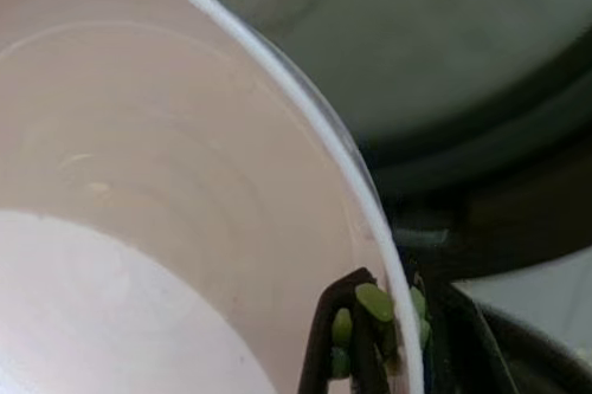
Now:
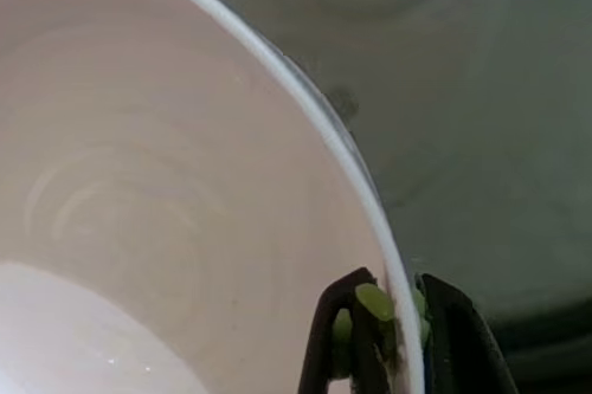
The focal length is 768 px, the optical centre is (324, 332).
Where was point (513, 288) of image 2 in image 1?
[460, 73]
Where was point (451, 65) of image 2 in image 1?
out of view
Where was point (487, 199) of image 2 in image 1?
out of view
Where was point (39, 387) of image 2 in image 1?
out of view
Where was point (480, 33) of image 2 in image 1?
out of view
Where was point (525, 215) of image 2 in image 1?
out of view
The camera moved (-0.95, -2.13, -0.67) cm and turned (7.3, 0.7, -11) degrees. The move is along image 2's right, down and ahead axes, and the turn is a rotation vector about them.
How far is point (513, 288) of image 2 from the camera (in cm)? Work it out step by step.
Same point in image 1: (460, 73)
Lens distortion: small
Without the rotation = (460, 73) rotated by (-7.3, -0.7, 11) degrees = (482, 206)
Shift in y = 206 − 288 = -82 px
Pixels from centre = 206 − 332 = -126 px
Depth = (focal length × move down − pixels from centre × move ahead) / shift = (768 × (-2.13) − (-126) × (-0.67)) / (-82) = (-1635.84 − 84.42) / (-82) = -1720.26 / (-82) = 21.0 cm
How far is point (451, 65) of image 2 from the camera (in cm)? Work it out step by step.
Same point in image 1: out of view, so can't triangulate
Estimated depth ≈ 17.5 cm
